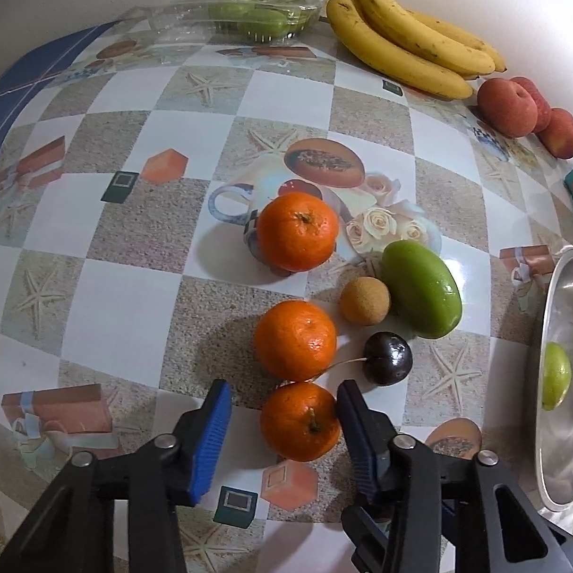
With the gripper opened to 0.5 inches, will the tan round fruit at 363,302 fit between the fingers?
Answer:
No
